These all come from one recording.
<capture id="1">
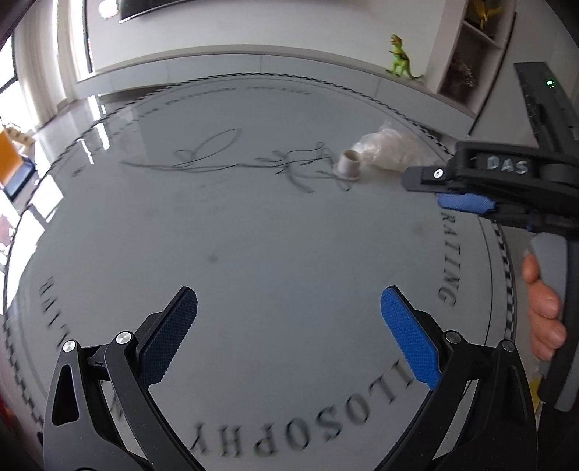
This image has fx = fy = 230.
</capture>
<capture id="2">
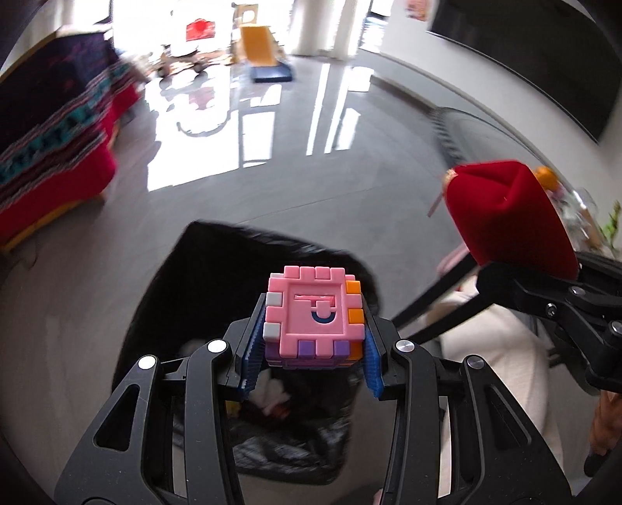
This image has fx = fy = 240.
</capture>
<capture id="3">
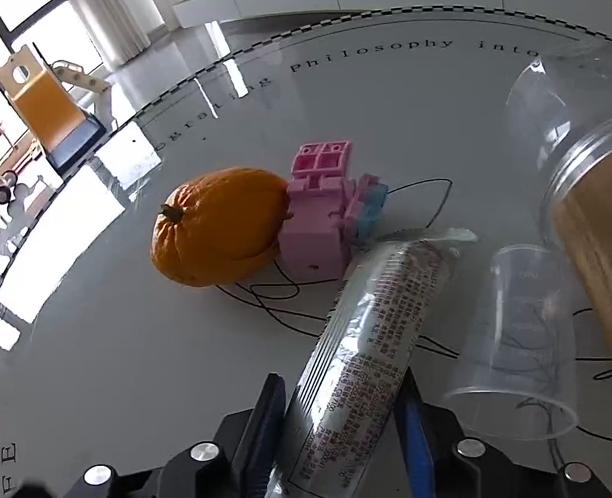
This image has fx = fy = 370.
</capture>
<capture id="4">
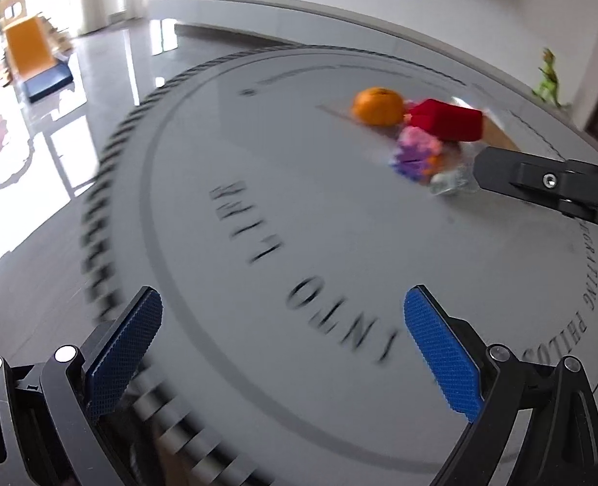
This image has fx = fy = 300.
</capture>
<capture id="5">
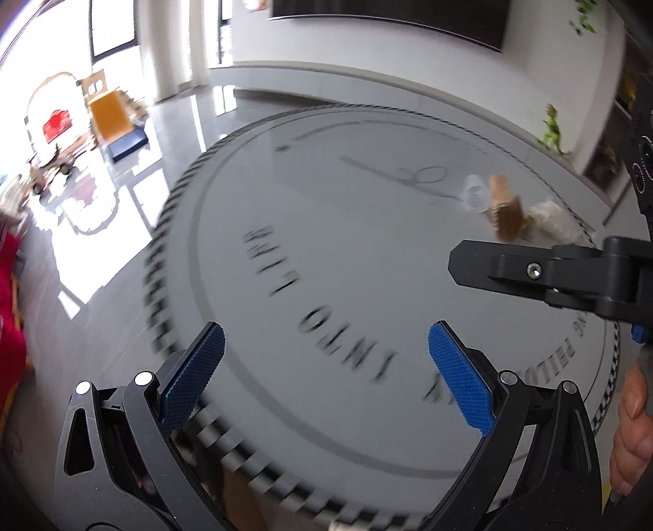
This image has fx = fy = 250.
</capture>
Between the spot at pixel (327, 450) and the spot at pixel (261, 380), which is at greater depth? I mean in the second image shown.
the spot at pixel (261, 380)
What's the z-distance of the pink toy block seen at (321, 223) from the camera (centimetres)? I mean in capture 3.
14.4 cm
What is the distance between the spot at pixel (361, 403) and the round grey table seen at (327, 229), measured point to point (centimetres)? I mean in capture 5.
17.2 cm
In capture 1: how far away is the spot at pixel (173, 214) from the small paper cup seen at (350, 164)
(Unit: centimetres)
19.4 cm
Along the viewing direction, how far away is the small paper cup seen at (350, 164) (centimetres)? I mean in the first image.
24.2 cm
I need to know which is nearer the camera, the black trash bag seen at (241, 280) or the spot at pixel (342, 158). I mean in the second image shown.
the black trash bag seen at (241, 280)
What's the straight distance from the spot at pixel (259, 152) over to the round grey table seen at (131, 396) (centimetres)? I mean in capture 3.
16.9 cm
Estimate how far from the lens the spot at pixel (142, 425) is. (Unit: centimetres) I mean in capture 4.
12.5 cm
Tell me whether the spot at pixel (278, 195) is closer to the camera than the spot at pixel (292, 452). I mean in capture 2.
no
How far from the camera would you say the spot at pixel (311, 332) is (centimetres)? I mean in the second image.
8.5 cm
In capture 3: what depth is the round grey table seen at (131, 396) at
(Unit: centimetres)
15.5 cm
